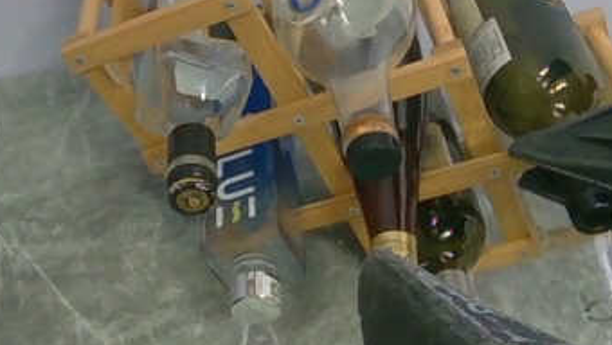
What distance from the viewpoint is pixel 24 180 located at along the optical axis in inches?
23.41

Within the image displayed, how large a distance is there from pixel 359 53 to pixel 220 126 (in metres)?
0.098

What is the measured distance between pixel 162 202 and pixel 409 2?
0.265 meters

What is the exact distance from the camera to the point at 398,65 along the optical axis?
0.531 meters

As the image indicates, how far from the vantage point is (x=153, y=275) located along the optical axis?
58.8cm

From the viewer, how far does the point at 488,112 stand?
1.854 ft

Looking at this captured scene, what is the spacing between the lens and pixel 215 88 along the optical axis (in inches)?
19.52

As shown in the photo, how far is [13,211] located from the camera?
1.871 feet

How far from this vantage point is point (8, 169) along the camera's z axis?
1.950ft

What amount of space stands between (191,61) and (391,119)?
0.140 meters

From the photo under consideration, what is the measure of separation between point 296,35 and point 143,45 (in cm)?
9.6

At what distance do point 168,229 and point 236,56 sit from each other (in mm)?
185

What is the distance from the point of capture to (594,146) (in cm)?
49.9

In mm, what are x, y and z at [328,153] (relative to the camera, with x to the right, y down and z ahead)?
(13, -14, 574)

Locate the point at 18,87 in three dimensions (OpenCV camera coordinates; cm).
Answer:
(-25.6, -7.7, 66.2)

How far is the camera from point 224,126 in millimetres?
507

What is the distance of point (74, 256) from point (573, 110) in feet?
1.178

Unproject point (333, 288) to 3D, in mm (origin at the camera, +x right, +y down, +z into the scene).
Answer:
(20, 97, 665)

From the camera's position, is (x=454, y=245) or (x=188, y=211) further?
(x=454, y=245)
